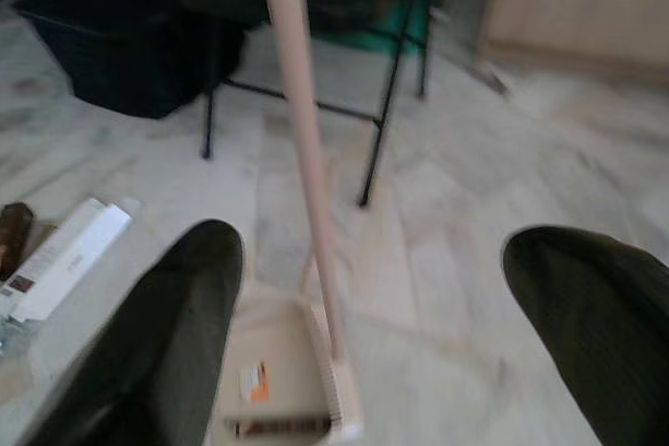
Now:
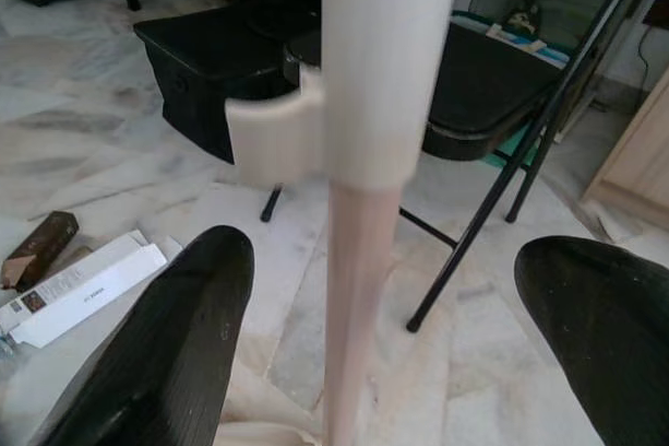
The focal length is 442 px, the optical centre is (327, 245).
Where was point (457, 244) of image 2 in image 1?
[379, 121]
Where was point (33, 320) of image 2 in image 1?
[27, 299]
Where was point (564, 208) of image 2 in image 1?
[463, 73]
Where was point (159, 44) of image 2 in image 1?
[49, 17]
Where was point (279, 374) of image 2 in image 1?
[264, 272]
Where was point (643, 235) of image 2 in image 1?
[532, 78]
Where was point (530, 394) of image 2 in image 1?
[471, 225]
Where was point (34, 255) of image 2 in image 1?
[3, 245]
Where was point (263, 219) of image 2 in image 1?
[204, 156]
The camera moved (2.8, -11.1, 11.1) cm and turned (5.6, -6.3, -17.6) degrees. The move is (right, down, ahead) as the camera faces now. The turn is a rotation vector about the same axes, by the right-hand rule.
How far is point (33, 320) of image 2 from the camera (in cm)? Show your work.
In image 1: (27, 299)
Lens distortion: small
Corrected for the turn = (27, 299) rotated by (-5.6, 6.3, 17.6) degrees = (83, 256)
Disparity in y = 256 - 320 = -64 px
Pixels from centre = 256 - 245 = 11 px
Depth = (focal length * move down - pixels from centre * move ahead) / disparity = (442 * (-11.1) - 11 * 11.1) / (-64) = (-4906.2 - 122.1) / (-64) = -5028.3 / (-64) = 78.6 cm
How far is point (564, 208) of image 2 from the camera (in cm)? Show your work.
In image 1: (463, 73)
Lens distortion: small
Corrected for the turn = (463, 73) rotated by (-5.6, 6.3, 17.6) degrees = (554, 171)
Disparity in y = 171 - 208 = -37 px
Pixels from centre = 171 - 245 = -74 px
Depth = (focal length * move down - pixels from centre * move ahead) / disparity = (442 * (-11.1) - (-74) * 11.1) / (-37) = (-4906.2 - (-821.4)) / (-37) = -4084.8 / (-37) = 110.4 cm
